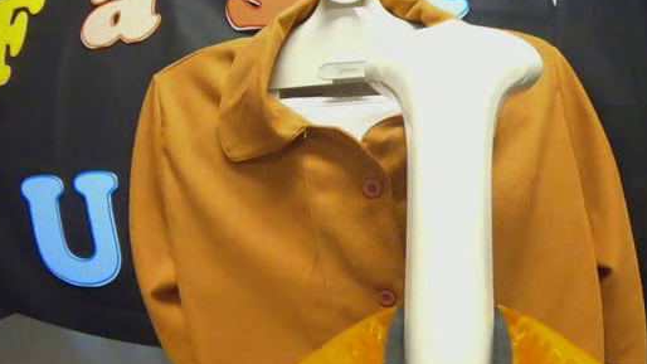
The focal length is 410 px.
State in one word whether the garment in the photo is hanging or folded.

Hanging

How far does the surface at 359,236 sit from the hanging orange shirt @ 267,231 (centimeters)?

7.4 centimetres.

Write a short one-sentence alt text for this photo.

A white handheld device is held up in front of an orange-brown collared shirt, with colorful letters on a black backdrop behind it.

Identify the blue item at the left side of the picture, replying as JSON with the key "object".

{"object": "letter U"}

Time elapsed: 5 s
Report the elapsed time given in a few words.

5 seconds

